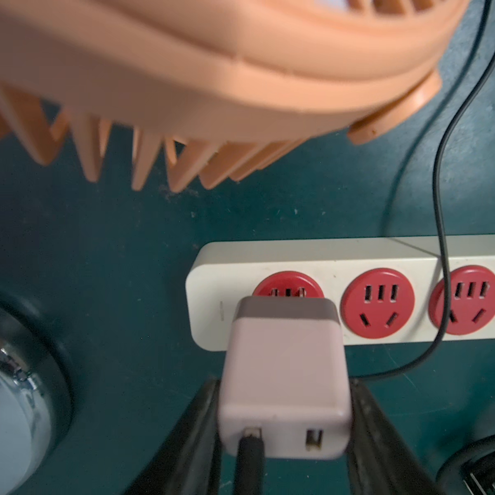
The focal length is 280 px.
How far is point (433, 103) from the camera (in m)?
0.14
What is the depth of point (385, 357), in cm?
18.5
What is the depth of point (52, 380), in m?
0.17
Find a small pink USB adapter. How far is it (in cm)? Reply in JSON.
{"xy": [286, 389], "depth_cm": 8.0}
